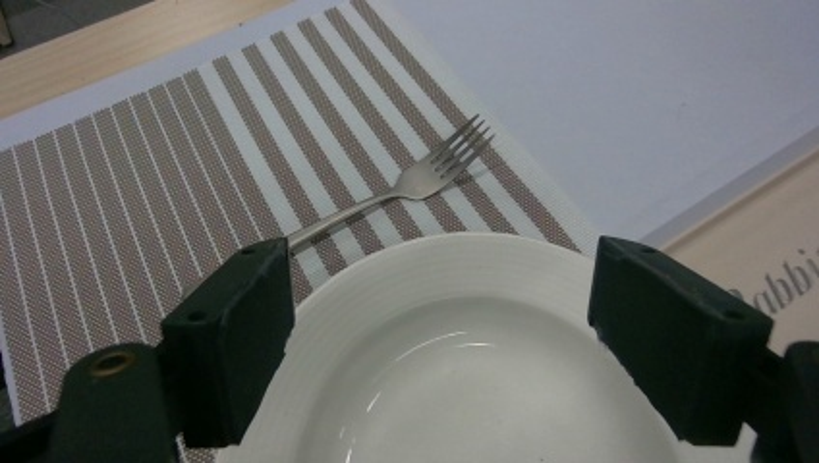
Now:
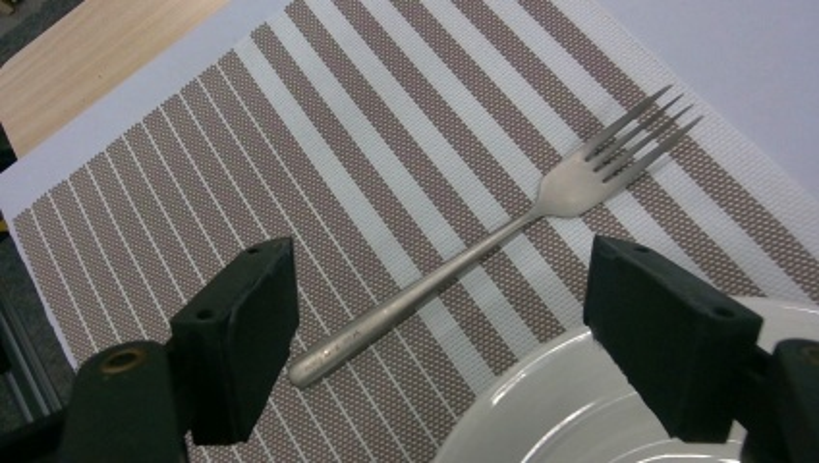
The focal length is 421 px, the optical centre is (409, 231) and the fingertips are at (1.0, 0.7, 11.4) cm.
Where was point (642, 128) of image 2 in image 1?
[464, 140]
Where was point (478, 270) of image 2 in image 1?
[345, 230]
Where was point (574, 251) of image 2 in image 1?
[416, 222]
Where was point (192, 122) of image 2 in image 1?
[151, 112]
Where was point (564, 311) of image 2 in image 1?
[403, 263]
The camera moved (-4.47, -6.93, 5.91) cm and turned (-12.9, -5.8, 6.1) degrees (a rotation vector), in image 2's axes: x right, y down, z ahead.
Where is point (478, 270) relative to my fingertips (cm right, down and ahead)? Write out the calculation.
Match in image 1: (345, 230)
Lens distortion: small
Corrected for the turn = (345, 230) rotated by (12.9, 5.8, -6.1) degrees = (382, 139)
Parallax in y = 139 - 270 = -131 px
Pixels from centre = 139 - 231 = -92 px
Depth = (focal length * move down - pixels from centre * move ahead) / parallax = (421 * (-6.93) - (-92) * 5.91) / (-131) = (-2917.53 - (-543.72)) / (-131) = -2373.81 / (-131) = 18.1 cm
Right of the camera = (x - centre x) * depth / focal length = (478 - 409) * 18.1 / 421 = 3.0 cm
Down from the camera = (y - centre y) * depth / focal length = (270 - 231) * 18.1 / 421 = 1.7 cm
From the fingertips = (right, down, depth) - fingertips = (3.0, 1.7, 18.1) - (1.0, 0.7, 11.4) = (2.0, 1.0, 6.7) cm
Would closing now pinch that exact spot? no
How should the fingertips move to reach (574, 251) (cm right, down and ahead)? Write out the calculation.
Match in image 1: (416, 222)
Lens distortion: small
Corrected for the turn = (416, 222) rotated by (12.9, 5.8, -6.1) degrees = (454, 122)
Parallax in y = 122 - 251 = -129 px
Pixels from centre = 122 - 231 = -109 px
Depth = (focal length * move down - pixels from centre * move ahead) / parallax = (421 * (-6.93) - (-109) * 5.91) / (-129) = (-2917.53 - (-644.19)) / (-129) = -2273.34 / (-129) = 17.6 cm
Right of the camera = (x - centre x) * depth / focal length = (574 - 409) * 17.6 / 421 = 6.9 cm
Down from the camera = (y - centre y) * depth / focal length = (251 - 231) * 17.6 / 421 = 0.8 cm
From the fingertips = (right, down, depth) - fingertips = (6.9, 0.8, 17.6) - (1.0, 0.7, 11.4) = (5.9, 0.1, 6.2) cm
Would closing now pinch that exact spot? no
